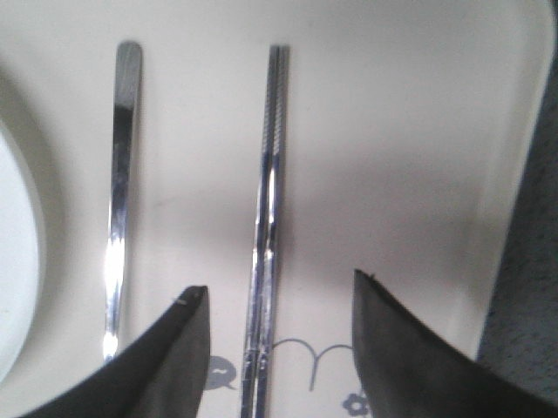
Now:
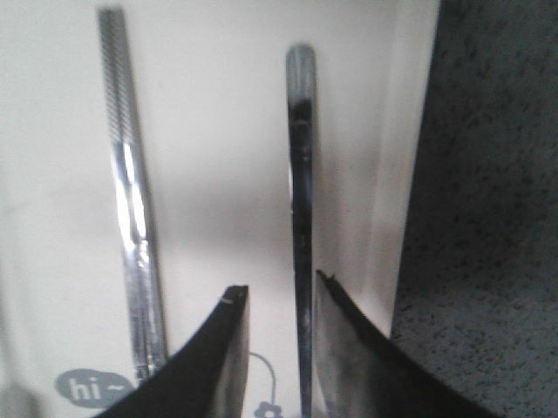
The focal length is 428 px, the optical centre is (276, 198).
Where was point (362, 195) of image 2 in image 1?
[464, 212]
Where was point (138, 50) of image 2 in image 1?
[294, 77]
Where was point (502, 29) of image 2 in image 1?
out of view
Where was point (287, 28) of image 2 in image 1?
[418, 69]
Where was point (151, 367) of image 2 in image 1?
[259, 351]
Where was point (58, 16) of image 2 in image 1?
[234, 46]
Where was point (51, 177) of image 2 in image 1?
[203, 176]
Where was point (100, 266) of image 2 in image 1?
[231, 257]
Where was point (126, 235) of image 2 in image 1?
[258, 230]
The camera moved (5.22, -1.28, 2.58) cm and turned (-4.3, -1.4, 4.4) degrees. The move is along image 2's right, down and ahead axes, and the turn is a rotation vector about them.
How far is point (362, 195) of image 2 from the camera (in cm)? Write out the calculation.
Same point in image 1: (464, 212)
Lens distortion: small
Without the rotation = (464, 212) rotated by (4.3, 1.4, -4.4) degrees = (476, 165)
Shift in x = 476 - 362 = 114 px
Pixels from centre = 476 - 276 = 200 px
Depth = (focal length * move right - pixels from centre * move ahead) / shift = (428 * 5.22 - 200 * 2.58) / 114 = (2234.16 - 516) / 114 = 1718.16 / 114 = 15.1 cm
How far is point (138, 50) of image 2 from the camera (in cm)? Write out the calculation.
Same point in image 1: (294, 77)
Lens distortion: small
Without the rotation = (294, 77) rotated by (4.3, 1.4, -4.4) degrees = (294, 40)
Shift in x = 294 - 138 = 156 px
Pixels from centre = 294 - 276 = 18 px
Depth = (focal length * move right - pixels from centre * move ahead) / shift = (428 * 5.22 - 18 * 2.58) / 156 = (2234.16 - 46.44) / 156 = 2187.72 / 156 = 14.0 cm
